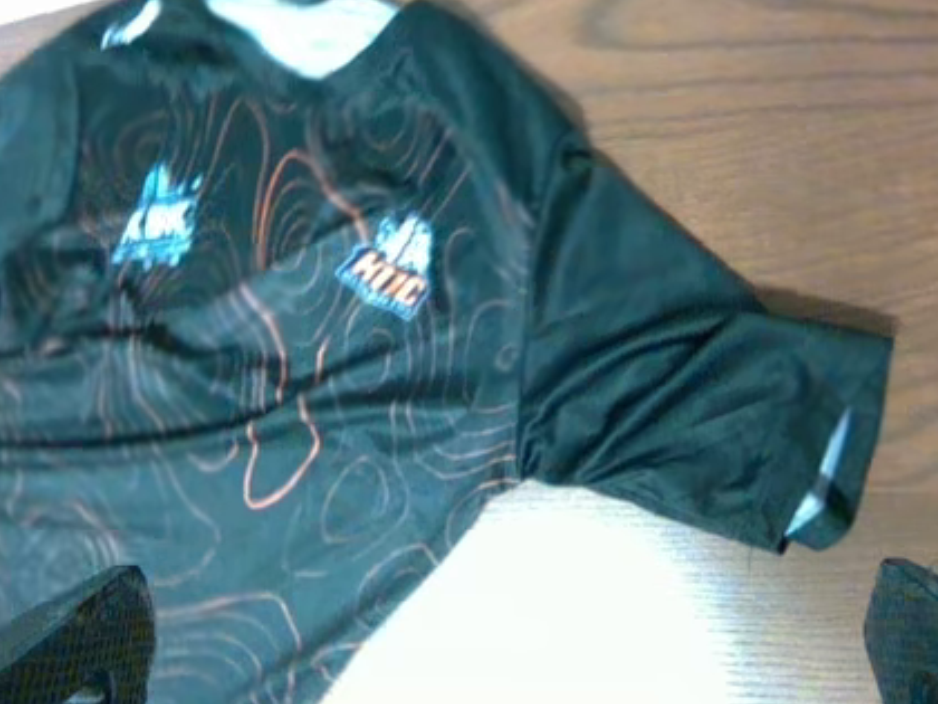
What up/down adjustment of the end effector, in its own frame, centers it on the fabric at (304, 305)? down 9.3 centimetres
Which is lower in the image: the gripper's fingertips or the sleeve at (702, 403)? the gripper's fingertips
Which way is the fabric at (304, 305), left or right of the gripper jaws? left
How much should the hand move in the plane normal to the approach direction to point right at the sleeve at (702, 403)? right 10.3 centimetres, down 11.2 centimetres
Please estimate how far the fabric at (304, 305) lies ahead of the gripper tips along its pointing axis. 36.8 centimetres
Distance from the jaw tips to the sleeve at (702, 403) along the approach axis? 26.9 centimetres
